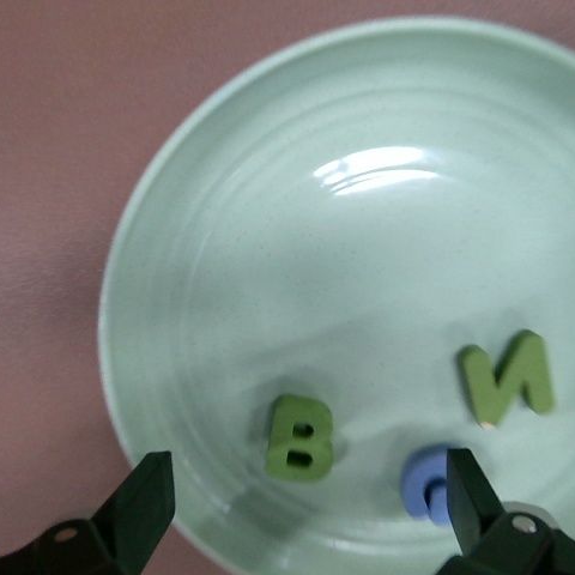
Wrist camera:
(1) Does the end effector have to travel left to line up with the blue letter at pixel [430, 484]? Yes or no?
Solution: No.
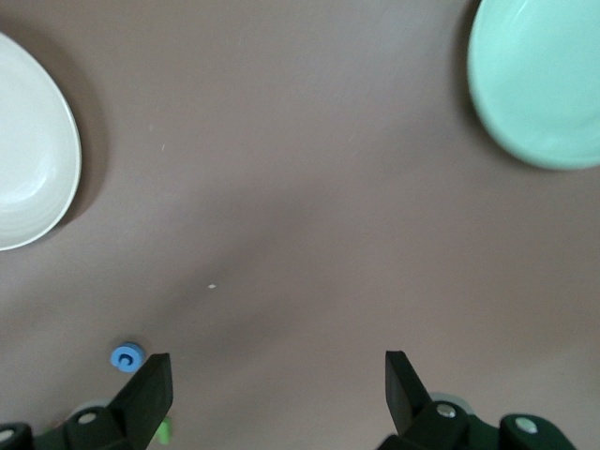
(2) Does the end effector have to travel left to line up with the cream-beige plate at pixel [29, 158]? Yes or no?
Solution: Yes.
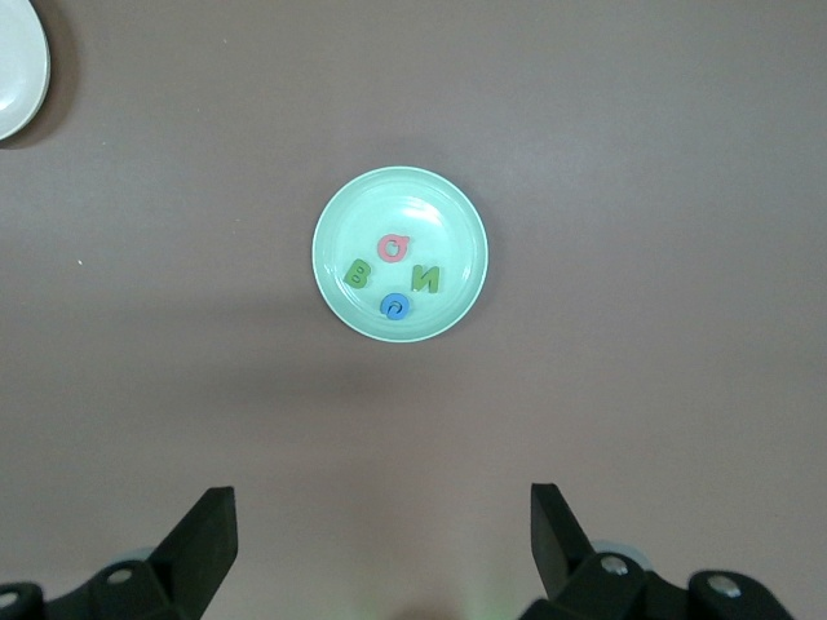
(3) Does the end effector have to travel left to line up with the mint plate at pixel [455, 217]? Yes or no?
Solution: No.
